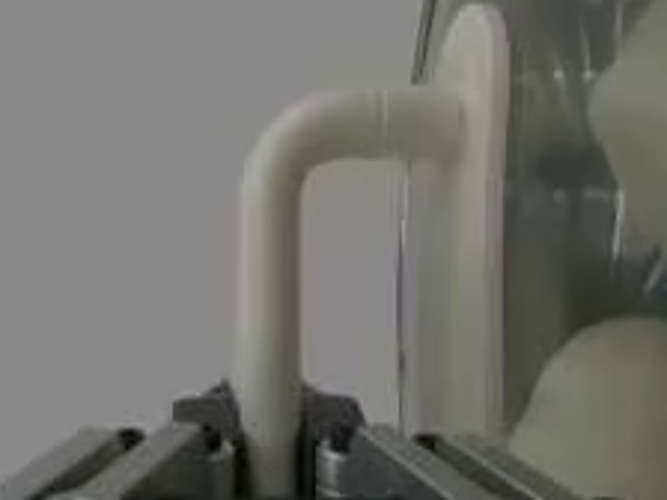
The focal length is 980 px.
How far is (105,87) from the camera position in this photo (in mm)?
509

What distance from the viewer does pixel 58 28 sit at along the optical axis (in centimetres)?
50.2

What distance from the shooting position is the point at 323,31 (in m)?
0.518

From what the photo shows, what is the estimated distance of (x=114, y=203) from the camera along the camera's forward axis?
51.8 cm

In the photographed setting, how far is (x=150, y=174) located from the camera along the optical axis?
51.9 cm

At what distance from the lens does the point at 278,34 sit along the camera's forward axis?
0.516 meters

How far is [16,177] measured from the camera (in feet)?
1.669

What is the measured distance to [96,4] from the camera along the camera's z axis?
0.502 m

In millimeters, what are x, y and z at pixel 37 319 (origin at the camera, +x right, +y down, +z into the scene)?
(-161, 38, 519)

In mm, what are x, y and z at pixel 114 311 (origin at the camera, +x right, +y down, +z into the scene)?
(-119, 33, 525)

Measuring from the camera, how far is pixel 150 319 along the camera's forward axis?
1.734ft
